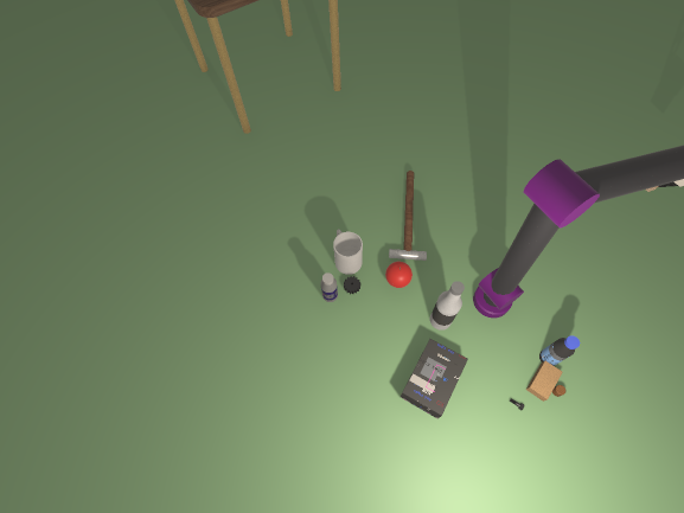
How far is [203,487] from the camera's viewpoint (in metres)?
1.030

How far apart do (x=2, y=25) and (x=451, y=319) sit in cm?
223.0

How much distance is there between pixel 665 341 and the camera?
3.801 feet

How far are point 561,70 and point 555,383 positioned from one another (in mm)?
1207

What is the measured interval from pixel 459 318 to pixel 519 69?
105.6 cm

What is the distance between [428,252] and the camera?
130.5cm

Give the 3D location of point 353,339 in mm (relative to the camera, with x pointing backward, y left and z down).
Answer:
(-1187, -33, 229)

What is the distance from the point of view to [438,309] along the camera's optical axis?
1.100m

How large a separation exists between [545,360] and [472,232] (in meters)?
0.425

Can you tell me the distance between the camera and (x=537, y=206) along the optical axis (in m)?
0.749

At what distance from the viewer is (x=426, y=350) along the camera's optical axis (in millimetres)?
1103

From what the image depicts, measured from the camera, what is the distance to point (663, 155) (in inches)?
29.57

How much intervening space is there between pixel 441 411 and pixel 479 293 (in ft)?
1.149

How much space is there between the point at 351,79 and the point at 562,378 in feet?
4.105

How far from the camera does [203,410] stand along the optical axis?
111.2 cm

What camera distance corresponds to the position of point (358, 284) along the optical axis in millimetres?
1239

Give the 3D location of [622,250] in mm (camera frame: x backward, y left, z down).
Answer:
(-1289, -839, -17)

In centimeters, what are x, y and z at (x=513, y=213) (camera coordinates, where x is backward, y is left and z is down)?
(-136.0, -54.1, -13.4)
